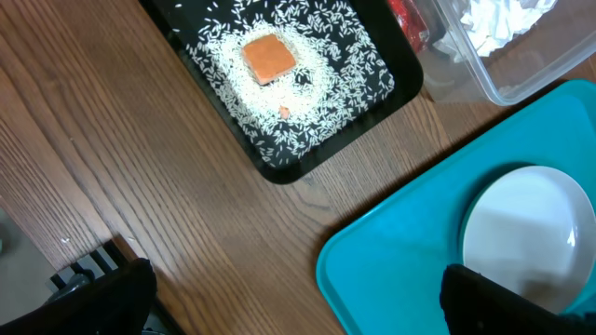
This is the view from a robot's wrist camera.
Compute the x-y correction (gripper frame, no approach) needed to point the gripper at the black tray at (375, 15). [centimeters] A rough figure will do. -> You'd move 8 cm right and 8 cm up.
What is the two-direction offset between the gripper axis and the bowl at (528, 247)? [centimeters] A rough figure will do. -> Move the gripper 29 cm right and 18 cm down.
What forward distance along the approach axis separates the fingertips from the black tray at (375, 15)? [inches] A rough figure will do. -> 10 in.
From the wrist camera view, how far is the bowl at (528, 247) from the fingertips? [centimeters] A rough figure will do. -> roughly 41 cm
